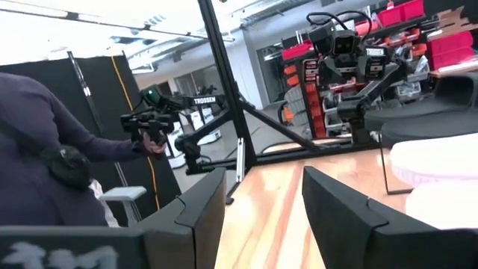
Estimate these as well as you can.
Input: Tell me whether the jaws would still fall short of the matte black slide at (453, 123) once pushed 8 centimeters along their axis.
1: No 2: Yes
Output: 2
Input: Should the jaws be shifted right to match up with the matte black slide at (453, 123)?
1: Yes 2: No
Output: 1
